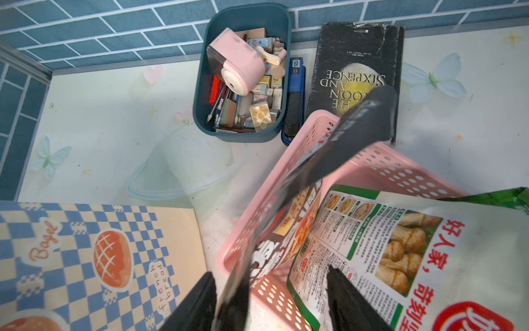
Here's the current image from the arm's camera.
If the image were displayed upside down on a monitor, which of the white-and-green packet at (401, 243) or the blue stapler at (294, 99) would a viewer see further up the screen?
(A) the white-and-green packet (B) the blue stapler
A
With x growing to the right, is centre_x minus the white-and-green packet at (401, 243)'s x less than zero?
(A) yes (B) no
A
If a gripper meant to grasp the rightmost of the white-and-green packet at (401, 243) or the blue stapler at (294, 99) in the image slipped onto the other one, which did it end up grasping?
(A) the blue stapler (B) the white-and-green packet
A
Reading the image from its top edge downward, does the white-and-green packet at (401, 243) come before the black book at (358, 71)?
(A) no (B) yes
A
